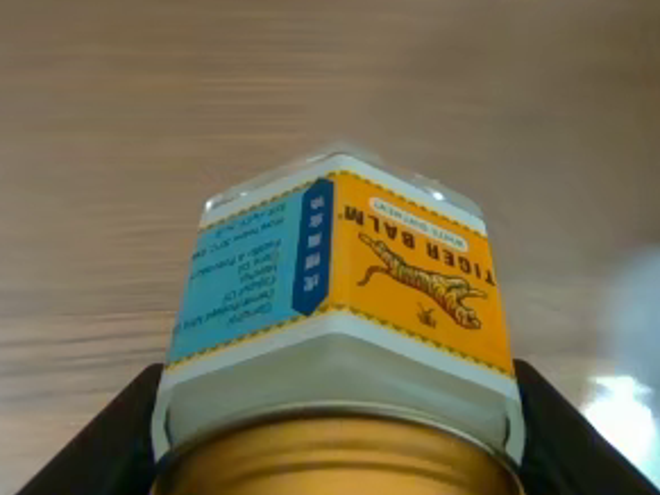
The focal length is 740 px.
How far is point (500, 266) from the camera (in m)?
0.28
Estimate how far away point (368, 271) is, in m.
0.08
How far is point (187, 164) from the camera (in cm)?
24.8
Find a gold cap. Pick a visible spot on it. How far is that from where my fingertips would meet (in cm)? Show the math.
Where the fingertips would meet: at (337, 402), depth ≈ 9.5 cm
Gold cap: at (325, 480), depth ≈ 6.7 cm
Ahead = object depth - fingertip depth = 6.7 - 9.5 = -2.8 cm
Right of the fingertips ≈ -0.1 cm
Down from the fingertips ≈ -0.3 cm
Straight-line distance = sqrt(ahead^2 + right^2 + down^2) = sqrt((-2.8)^2 + (-0.1)^2 + (-0.3)^2) = 2.8 cm
